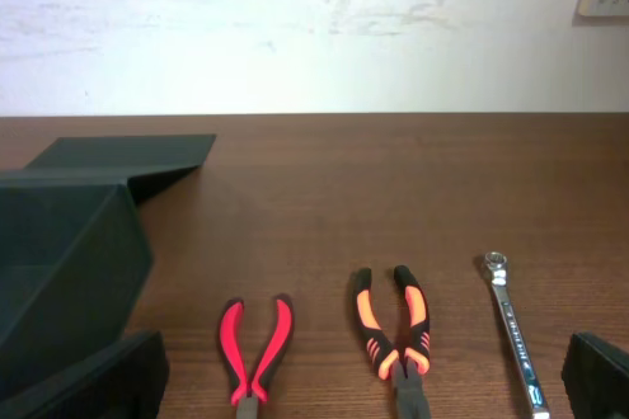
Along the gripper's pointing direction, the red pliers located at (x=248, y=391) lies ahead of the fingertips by 10.8 centimeters.
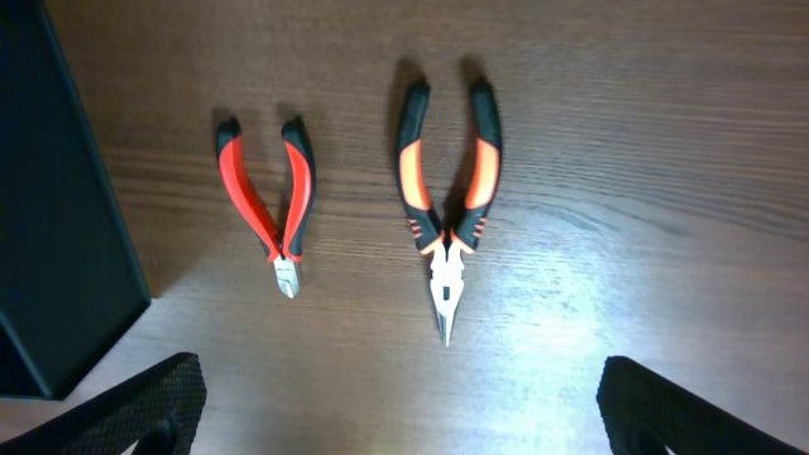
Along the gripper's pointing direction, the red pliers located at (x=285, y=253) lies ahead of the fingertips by 13.9 centimeters.
